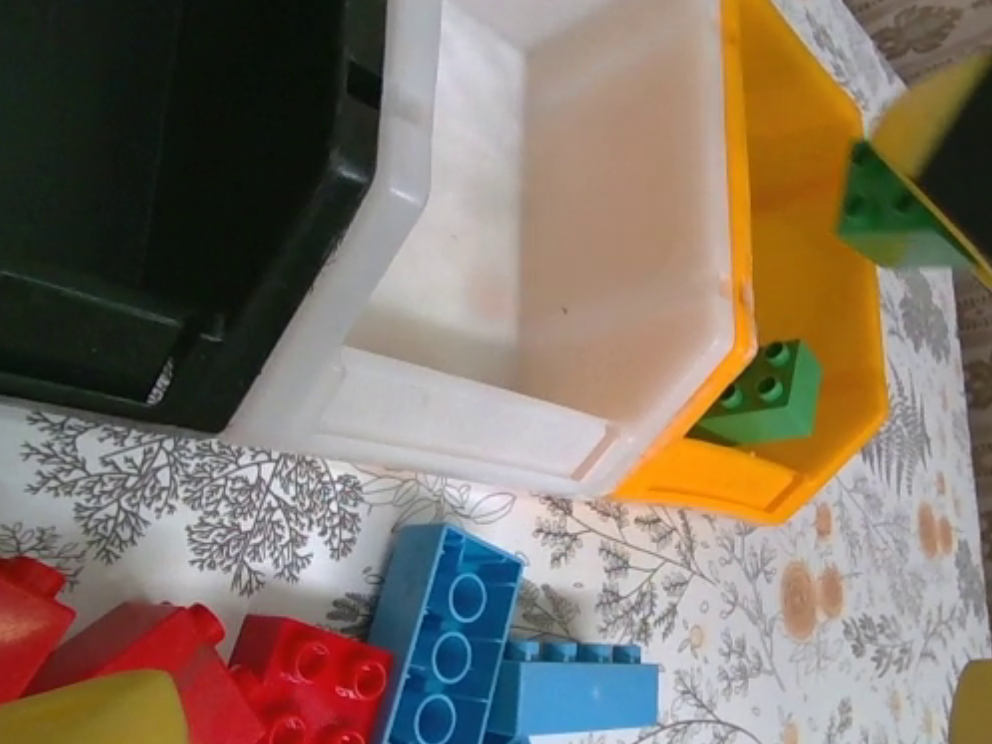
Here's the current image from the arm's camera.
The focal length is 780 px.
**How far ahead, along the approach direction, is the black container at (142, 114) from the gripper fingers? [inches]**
4.9

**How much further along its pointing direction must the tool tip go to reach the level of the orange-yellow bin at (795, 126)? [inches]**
10.9

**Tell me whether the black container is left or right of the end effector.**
left

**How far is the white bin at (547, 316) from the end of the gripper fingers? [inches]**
7.0

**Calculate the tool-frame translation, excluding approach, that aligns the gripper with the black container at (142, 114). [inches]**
left 3.9 and up 2.2

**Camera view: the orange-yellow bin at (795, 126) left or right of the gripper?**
right

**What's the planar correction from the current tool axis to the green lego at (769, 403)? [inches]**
right 2.9 and down 1.8

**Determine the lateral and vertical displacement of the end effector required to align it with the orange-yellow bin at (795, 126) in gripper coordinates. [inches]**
right 3.9 and up 1.6

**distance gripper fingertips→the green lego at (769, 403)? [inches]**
7.9

